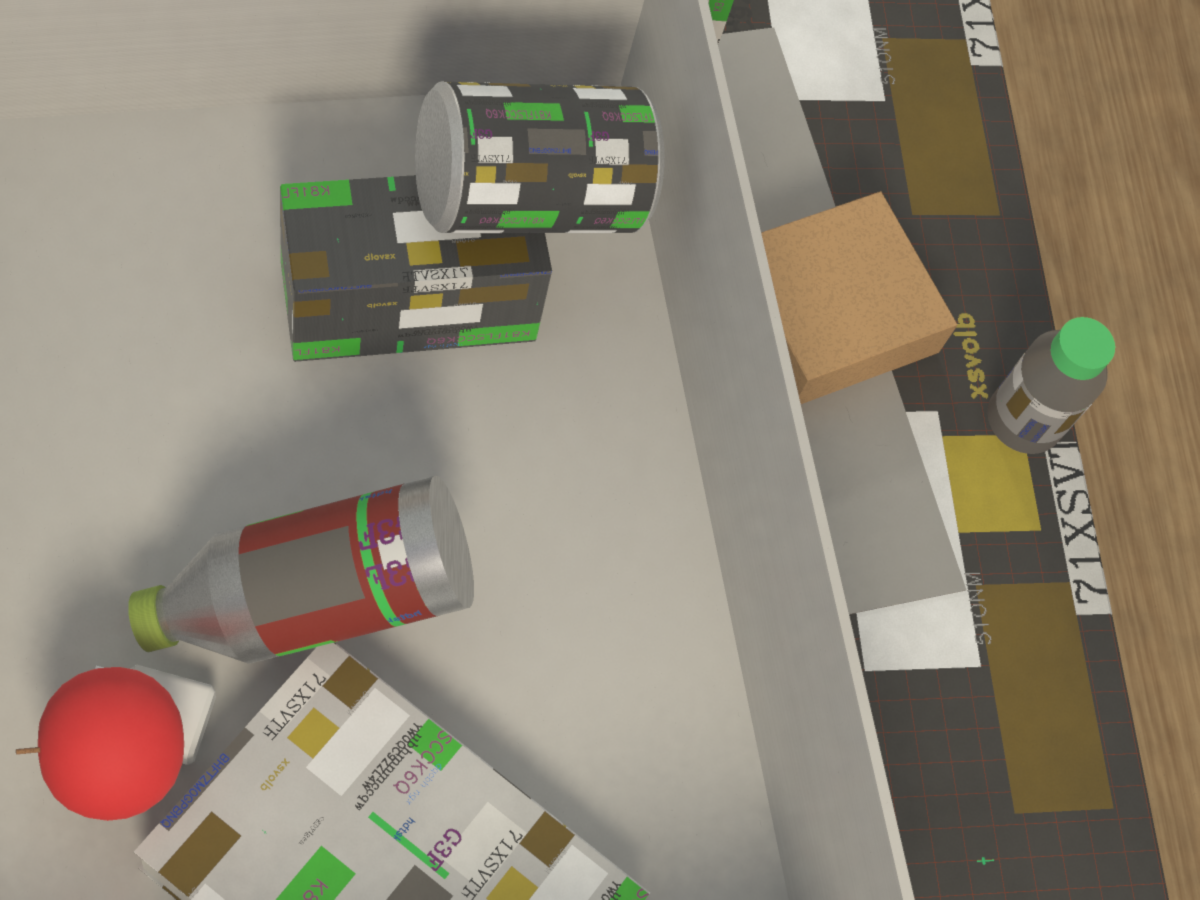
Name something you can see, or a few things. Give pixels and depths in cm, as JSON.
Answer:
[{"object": "bottle", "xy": [315, 577], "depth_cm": 89.5}, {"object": "can", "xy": [538, 158], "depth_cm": 94.7}]

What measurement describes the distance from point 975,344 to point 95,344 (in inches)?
19.06

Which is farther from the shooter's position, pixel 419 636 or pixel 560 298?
pixel 560 298

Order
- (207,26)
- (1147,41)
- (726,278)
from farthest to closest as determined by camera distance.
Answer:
(1147,41), (207,26), (726,278)

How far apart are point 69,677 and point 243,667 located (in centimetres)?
8.3

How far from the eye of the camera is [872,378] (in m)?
1.09

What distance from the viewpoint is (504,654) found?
98.8 cm

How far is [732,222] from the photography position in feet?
3.10

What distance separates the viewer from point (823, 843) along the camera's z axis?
2.936 ft

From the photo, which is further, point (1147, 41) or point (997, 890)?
point (1147, 41)

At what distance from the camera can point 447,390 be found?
1.04m

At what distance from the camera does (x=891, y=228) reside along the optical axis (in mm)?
1090

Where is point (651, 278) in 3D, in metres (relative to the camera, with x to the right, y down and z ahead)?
(0.029, -0.095, 1.091)

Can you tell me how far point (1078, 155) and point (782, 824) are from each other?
4.312ft

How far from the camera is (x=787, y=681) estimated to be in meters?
0.93

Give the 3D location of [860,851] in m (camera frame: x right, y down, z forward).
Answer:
(0.112, 0.173, 0.844)

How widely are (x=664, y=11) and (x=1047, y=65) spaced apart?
3.987ft

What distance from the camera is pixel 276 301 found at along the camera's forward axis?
105.0 cm
